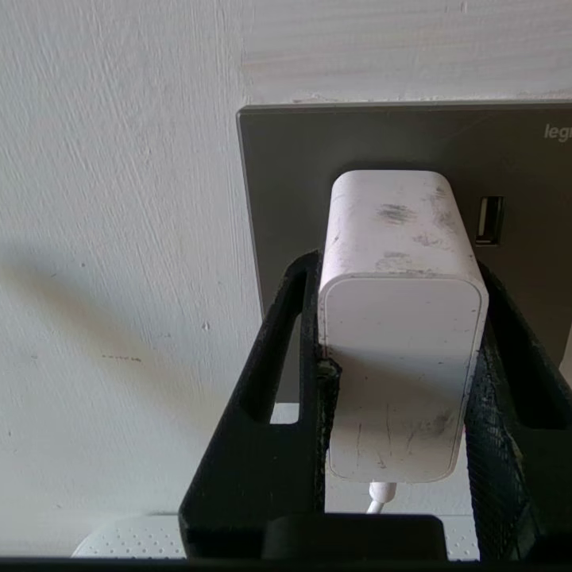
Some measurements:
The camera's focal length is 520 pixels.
- Tell me if the small white rectangular adapter near <399, 317> would slide into a 0.04 m opening without touching the sides. Yes or no?
= Yes
- real length of the small white rectangular adapter near <399, 317>, in m?
= 0.065
- Please report the distance between the lens and the dark grey square wall socket near <549, 183>. Report lengths in m.
= 0.112
- Estimate how far from the lens the small white rectangular adapter near <399, 317> is. Report lengths in m.
= 0.084
